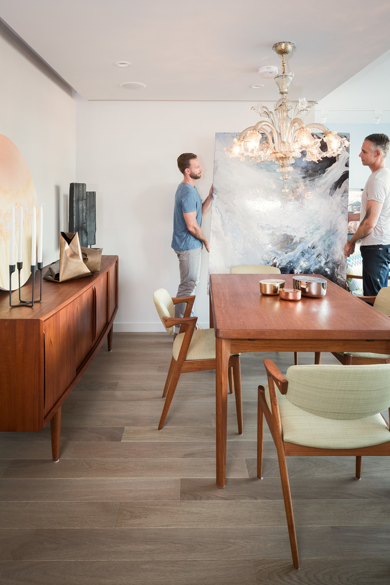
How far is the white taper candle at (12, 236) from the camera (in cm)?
216.8
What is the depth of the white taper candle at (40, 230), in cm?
240.8
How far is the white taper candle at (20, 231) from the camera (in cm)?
233.0
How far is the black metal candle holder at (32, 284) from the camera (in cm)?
234.2
